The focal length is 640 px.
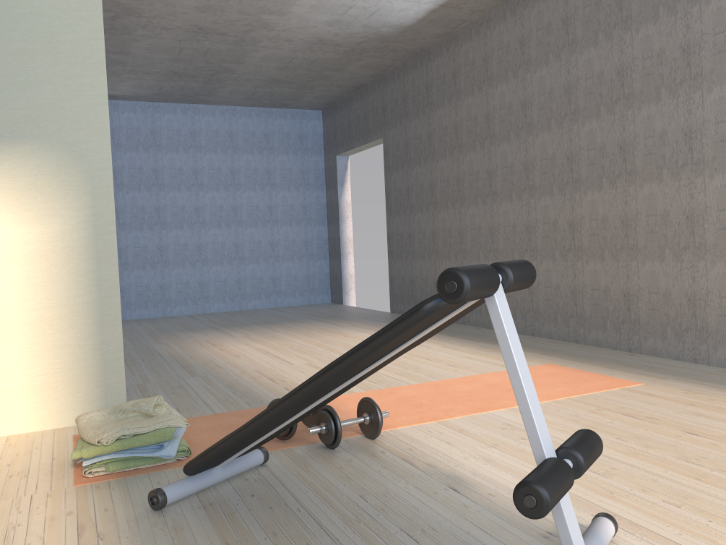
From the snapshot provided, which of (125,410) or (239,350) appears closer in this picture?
(125,410)

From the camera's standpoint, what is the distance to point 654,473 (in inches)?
84.6

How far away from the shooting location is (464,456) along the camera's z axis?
7.88 feet

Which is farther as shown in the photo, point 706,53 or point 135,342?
point 135,342

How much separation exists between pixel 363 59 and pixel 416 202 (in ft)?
5.28

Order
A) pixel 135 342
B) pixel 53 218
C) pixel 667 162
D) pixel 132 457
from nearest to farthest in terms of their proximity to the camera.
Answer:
pixel 132 457
pixel 53 218
pixel 667 162
pixel 135 342

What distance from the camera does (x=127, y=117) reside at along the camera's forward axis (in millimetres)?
8102

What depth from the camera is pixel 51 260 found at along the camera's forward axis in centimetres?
304

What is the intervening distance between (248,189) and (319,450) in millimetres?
6635

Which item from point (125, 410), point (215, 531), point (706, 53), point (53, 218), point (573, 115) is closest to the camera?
point (215, 531)

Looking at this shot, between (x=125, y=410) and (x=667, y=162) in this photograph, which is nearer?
(x=125, y=410)

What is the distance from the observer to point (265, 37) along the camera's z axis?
5.94 metres

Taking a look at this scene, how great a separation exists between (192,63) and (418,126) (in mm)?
2430

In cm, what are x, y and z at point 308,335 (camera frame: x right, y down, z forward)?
(-50, 58, 590)

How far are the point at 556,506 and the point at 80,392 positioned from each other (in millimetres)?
2427

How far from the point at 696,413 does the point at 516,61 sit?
337 cm

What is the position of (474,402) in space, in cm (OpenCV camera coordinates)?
(55, 65, 319)

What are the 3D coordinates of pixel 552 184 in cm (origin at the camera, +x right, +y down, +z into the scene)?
(146, -68, 493)

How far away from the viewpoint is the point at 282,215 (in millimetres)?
8973

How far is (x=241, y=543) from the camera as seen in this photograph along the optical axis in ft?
5.81

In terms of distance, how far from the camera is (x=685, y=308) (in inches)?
155

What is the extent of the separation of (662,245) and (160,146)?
6344 millimetres

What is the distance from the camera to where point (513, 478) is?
216cm
